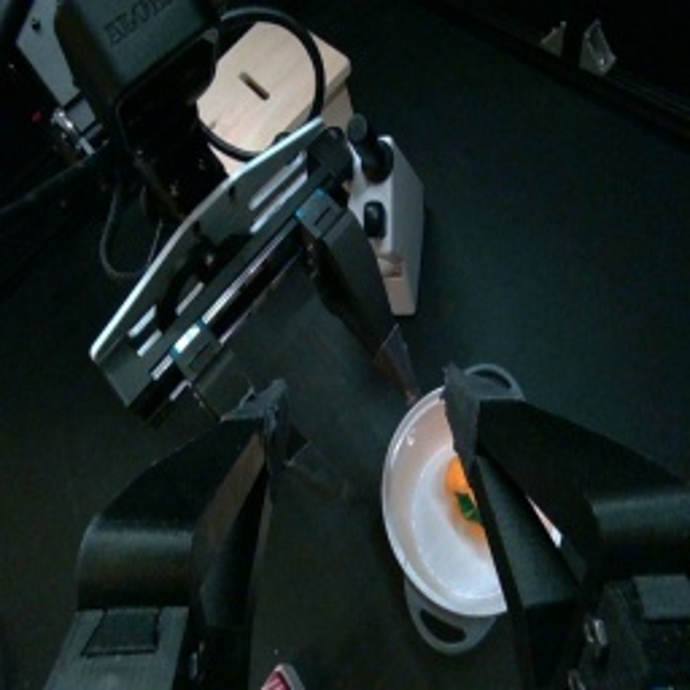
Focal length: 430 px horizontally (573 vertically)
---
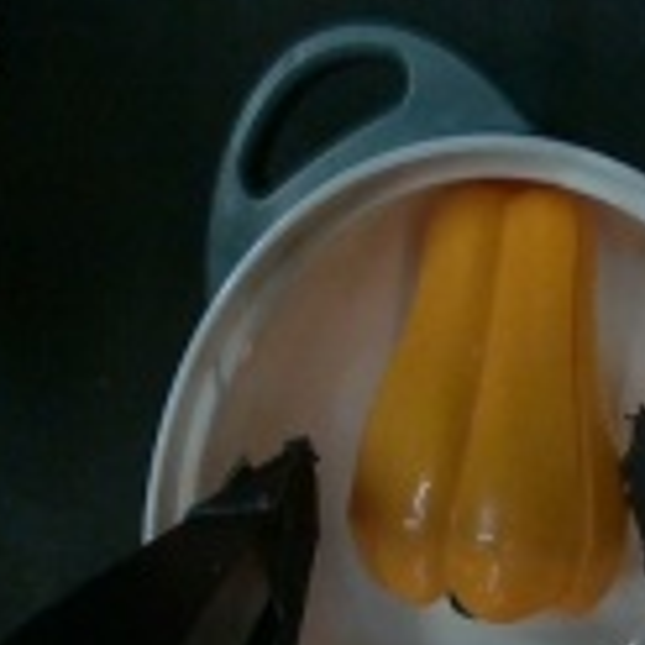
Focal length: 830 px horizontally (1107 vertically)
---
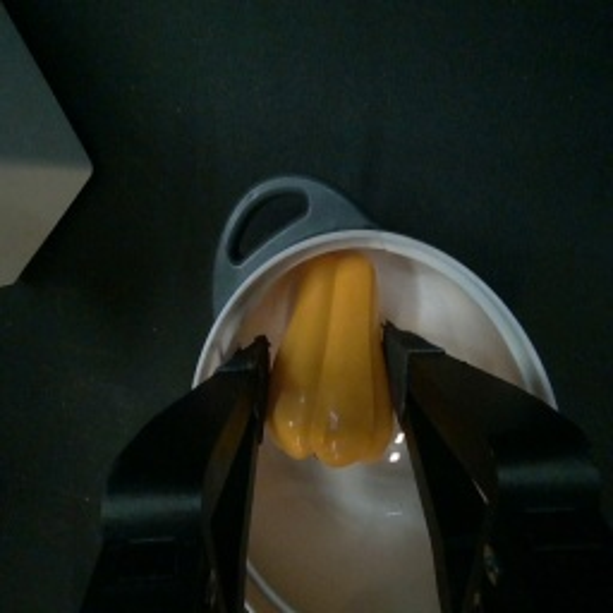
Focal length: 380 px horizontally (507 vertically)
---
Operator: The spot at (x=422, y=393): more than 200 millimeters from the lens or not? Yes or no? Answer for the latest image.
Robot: no
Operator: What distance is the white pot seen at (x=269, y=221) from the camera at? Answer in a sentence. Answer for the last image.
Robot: Seen from the camera, the white pot seen at (x=269, y=221) lies at a depth of 163 millimeters.
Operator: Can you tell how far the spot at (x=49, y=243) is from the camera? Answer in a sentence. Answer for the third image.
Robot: Looking through the camera, the spot at (x=49, y=243) is about 193 millimeters away.
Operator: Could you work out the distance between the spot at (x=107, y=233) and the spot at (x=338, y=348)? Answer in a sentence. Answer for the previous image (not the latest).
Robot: A straight line from the spot at (x=107, y=233) to the spot at (x=338, y=348) would be 73 millimeters long.
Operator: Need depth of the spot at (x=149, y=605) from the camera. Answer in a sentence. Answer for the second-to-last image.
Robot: The depth of the spot at (x=149, y=605) is 94 millimeters.
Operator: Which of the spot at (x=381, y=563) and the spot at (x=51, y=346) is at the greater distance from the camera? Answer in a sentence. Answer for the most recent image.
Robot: Of the two, the spot at (x=381, y=563) and the spot at (x=51, y=346), the farther is the spot at (x=51, y=346).
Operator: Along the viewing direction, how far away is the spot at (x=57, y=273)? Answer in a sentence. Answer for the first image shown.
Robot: The camera sees the spot at (x=57, y=273) at a depth of 623 millimeters.
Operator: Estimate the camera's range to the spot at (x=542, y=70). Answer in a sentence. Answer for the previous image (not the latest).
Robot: Seen from the camera, the spot at (x=542, y=70) lies at a depth of 157 millimeters.
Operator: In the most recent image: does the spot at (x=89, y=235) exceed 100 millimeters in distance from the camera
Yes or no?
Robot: yes
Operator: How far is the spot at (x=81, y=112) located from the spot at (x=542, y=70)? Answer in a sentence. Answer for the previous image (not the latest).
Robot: From the spot at (x=81, y=112) to the spot at (x=542, y=70) it is 105 millimeters.
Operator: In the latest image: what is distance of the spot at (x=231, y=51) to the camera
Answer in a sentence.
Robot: The spot at (x=231, y=51) has a depth from the camera of 156 millimeters.
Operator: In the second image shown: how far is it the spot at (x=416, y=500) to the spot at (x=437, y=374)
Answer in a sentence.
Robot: Taking depth into account, the spot at (x=416, y=500) and the spot at (x=437, y=374) are 15 millimeters apart.
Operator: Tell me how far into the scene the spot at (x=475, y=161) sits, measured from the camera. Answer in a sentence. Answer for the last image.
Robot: The camera is separated from the spot at (x=475, y=161) by 140 millimeters.
